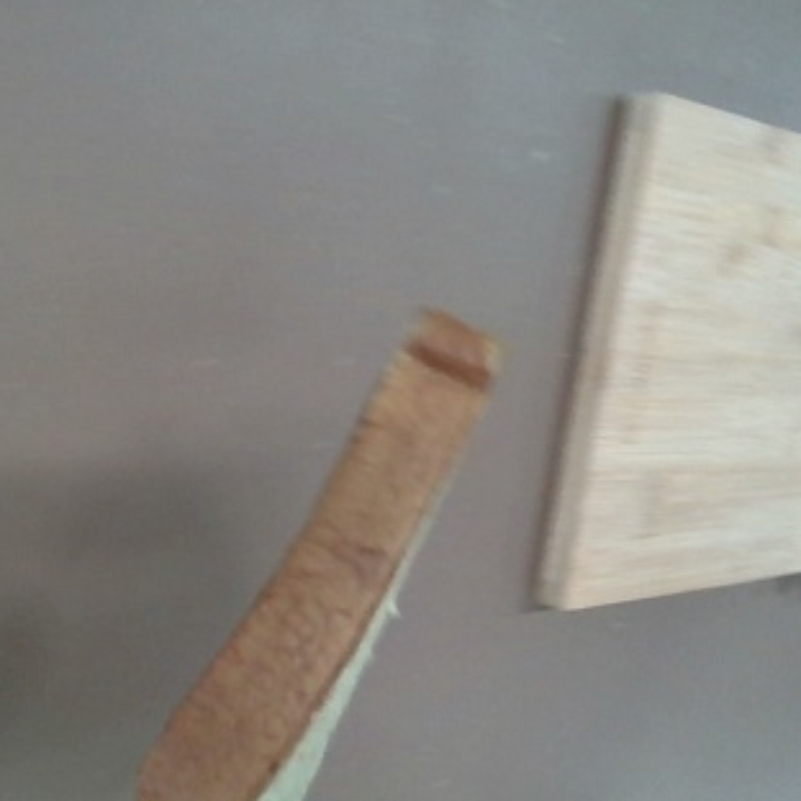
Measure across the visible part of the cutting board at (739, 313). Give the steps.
Real size ≈ 23.4 cm
Edge pixels: (688, 589), (774, 130)
Size in the image = sqrt((774 - 688)^2 + (589 - 130)^2) = 467 px
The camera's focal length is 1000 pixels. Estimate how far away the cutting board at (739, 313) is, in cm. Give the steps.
Depth = focal length * real size / size in the image = 1000 * 23.4 / 467 = 50.1 cm
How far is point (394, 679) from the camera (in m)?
0.451
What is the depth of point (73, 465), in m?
0.335
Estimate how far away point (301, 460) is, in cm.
38.8
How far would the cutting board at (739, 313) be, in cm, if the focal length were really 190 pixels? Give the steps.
Depth = focal length * real size / size in the image = 190 * 23.4 / 467 = 9.5 cm
